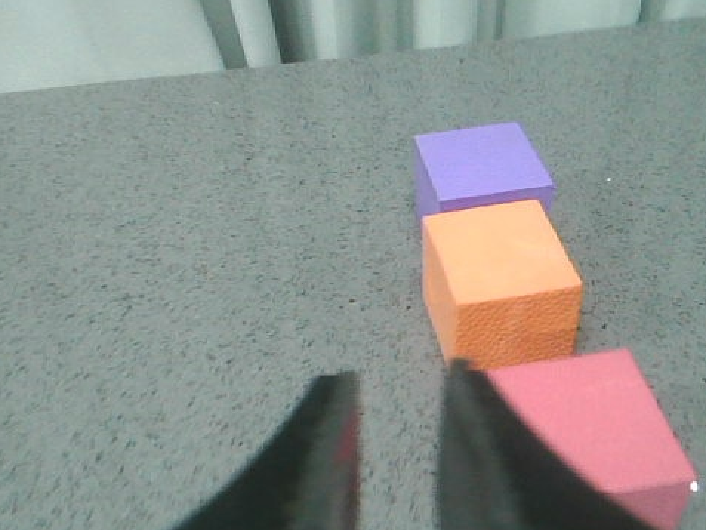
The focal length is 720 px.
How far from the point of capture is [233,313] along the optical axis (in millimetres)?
400

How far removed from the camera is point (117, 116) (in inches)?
21.87

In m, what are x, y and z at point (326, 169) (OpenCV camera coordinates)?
(-0.018, -0.064, 0.489)

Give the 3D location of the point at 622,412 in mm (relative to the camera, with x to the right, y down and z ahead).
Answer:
(99, 54, 264)

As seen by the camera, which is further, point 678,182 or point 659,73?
point 659,73

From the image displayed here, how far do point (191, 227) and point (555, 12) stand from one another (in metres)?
0.365

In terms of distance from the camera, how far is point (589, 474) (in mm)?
248

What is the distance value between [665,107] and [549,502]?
1.648ft

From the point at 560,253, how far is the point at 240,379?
0.549 ft

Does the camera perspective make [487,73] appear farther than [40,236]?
Yes

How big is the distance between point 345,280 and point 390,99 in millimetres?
194

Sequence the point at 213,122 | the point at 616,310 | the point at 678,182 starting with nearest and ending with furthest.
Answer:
the point at 616,310, the point at 678,182, the point at 213,122

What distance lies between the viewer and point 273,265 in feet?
1.394

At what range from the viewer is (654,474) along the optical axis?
24.6 centimetres

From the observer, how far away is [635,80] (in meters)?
0.543

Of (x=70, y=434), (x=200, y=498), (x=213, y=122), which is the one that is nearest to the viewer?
(x=200, y=498)

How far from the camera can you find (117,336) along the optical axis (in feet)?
1.294

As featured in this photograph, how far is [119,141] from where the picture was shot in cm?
53.1

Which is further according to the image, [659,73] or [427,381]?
[659,73]

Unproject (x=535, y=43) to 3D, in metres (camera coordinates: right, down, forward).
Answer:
(0.152, -0.184, 0.595)

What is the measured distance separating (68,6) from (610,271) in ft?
1.423

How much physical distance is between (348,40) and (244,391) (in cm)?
35.4

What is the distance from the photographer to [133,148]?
20.55 inches
